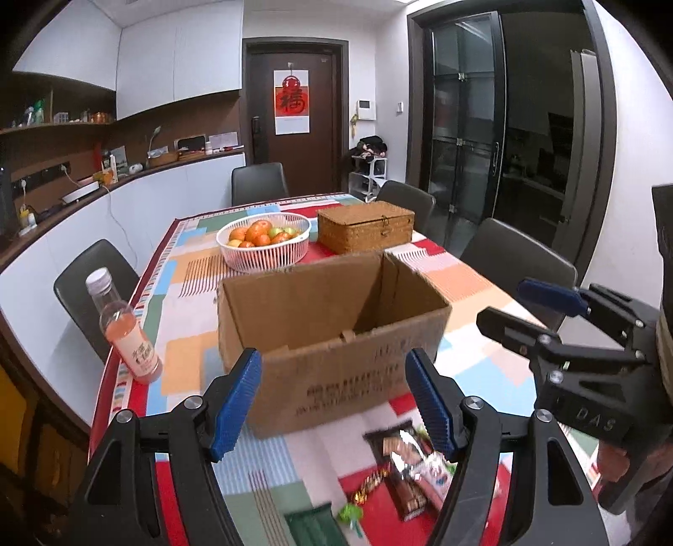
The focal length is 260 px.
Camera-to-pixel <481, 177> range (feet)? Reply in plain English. That's 4.4 ft.
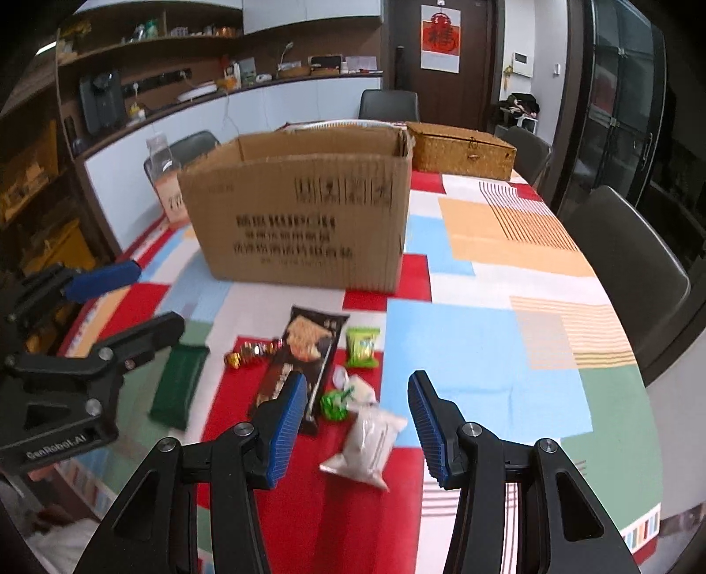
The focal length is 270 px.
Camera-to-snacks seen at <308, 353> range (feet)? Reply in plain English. That's 0.8 ft.
